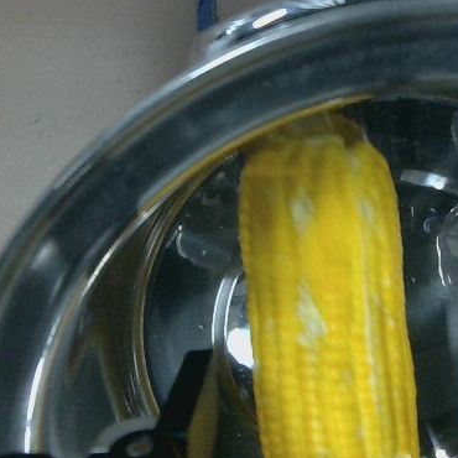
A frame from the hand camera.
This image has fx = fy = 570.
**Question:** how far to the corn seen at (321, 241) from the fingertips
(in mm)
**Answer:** 38 mm

